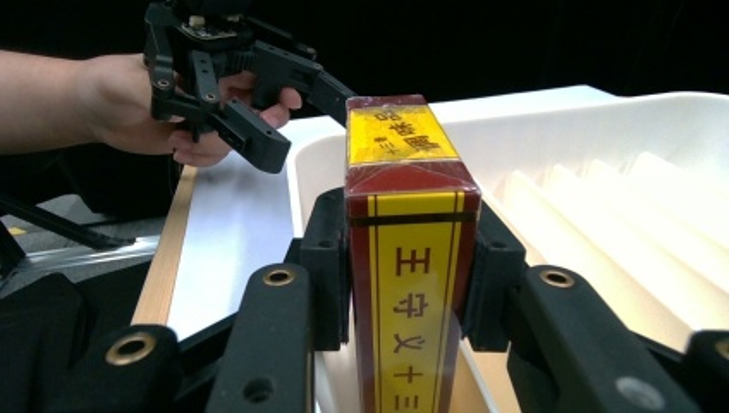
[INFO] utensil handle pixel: not in view
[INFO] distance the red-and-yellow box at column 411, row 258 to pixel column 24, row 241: 184.4 centimeters
